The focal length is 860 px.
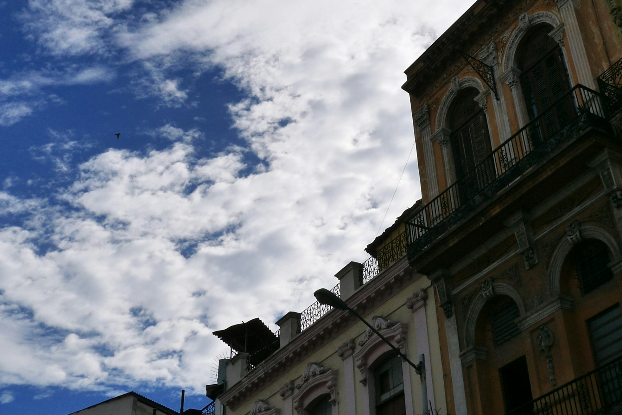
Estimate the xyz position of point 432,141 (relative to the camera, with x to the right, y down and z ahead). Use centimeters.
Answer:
(299, -162, 2104)

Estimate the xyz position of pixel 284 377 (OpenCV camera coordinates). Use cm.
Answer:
(-66, 467, 2456)

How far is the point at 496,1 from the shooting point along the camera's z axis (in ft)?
63.5

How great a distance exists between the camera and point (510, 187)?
16.5 meters

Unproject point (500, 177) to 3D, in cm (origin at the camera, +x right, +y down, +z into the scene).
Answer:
(382, -60, 1709)

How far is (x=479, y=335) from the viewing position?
1782cm

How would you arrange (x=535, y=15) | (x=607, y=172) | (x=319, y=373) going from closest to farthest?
(x=607, y=172) < (x=535, y=15) < (x=319, y=373)

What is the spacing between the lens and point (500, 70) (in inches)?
749

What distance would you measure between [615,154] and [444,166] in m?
6.00

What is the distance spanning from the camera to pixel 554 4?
1781 cm

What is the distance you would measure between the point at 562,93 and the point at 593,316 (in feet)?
15.7

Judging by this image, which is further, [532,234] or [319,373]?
[319,373]

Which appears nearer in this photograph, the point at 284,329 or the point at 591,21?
the point at 591,21

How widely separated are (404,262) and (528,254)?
4401 millimetres

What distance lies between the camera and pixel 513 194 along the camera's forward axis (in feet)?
54.1

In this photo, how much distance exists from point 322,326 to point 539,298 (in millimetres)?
8010

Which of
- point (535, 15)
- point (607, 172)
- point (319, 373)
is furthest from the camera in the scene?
point (319, 373)

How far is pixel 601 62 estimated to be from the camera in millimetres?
16188

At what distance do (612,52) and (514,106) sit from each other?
282cm

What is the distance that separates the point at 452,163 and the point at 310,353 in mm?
6826

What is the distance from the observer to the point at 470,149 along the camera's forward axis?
2003cm

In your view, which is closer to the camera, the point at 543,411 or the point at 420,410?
the point at 543,411

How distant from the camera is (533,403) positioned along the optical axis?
15106mm
